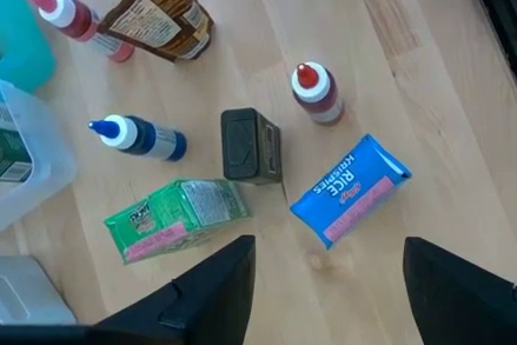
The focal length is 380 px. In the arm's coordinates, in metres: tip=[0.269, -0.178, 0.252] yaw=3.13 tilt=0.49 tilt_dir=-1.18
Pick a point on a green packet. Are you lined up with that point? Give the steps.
Green packet: at (173, 219)
Spot straight below the gripper: (362, 233)
Error right in the picture ≈ -0.129 m
Error up in the picture ≈ 0.013 m
Picture right, in the arm's axes = (cos(yaw), sin(yaw)) = (cos(3.13), sin(3.13)) = (-1.000, 0.012)
Picture up, in the arm's axes = (-sin(yaw), cos(yaw)) = (-0.012, -1.000)
Move = error right * picture right + error up * picture up = -0.129 * (-1.000, 0.012) + 0.013 * (-0.012, -1.000) = (0.129, -0.015) m
Goal = tip + move = (0.269, -0.178) + (0.129, -0.015) = (0.398, -0.193) m
Distance to move = sqrt(0.129^2 + (-0.015)^2) = 0.130 m
Lined up (within 0.02 m)? 0.130 >= 0.02, so no
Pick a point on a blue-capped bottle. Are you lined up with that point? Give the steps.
Blue-capped bottle: at (141, 139)
Spot straight below the gripper: (362, 233)
Error right in the picture ≈ -0.188 m
Error up in the picture ≈ 0.084 m
Picture right, in the arm's axes = (cos(yaw), sin(yaw)) = (cos(3.13), sin(3.13)) = (-1.000, 0.012)
Picture up, in the arm's axes = (-sin(yaw), cos(yaw)) = (-0.012, -1.000)
Move = error right * picture right + error up * picture up = -0.188 * (-1.000, 0.012) + 0.084 * (-0.012, -1.000) = (0.187, -0.086) m
Goal = tip + move = (0.269, -0.178) + (0.187, -0.086) = (0.456, -0.264) m
Distance to move = sqrt(0.187^2 + (-0.086)^2) = 0.206 m
Lined up (within 0.02 m)? 0.206 >= 0.02, so no
